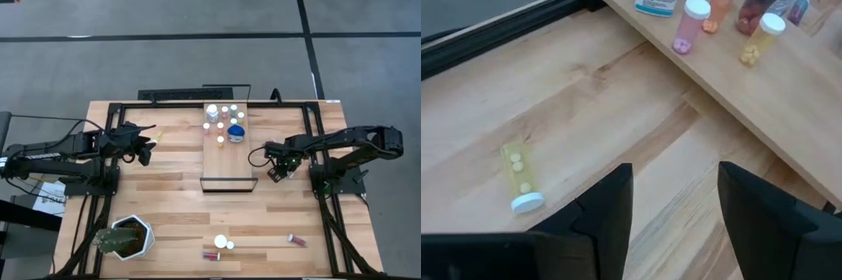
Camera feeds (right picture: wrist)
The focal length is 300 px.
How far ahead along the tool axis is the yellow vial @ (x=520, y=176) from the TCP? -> The forward distance from the fingertips along the gripper's pointing direction to the yellow vial @ (x=520, y=176) is 0.148m.
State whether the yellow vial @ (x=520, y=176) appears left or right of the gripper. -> The yellow vial @ (x=520, y=176) is positioned to the gripper's left.
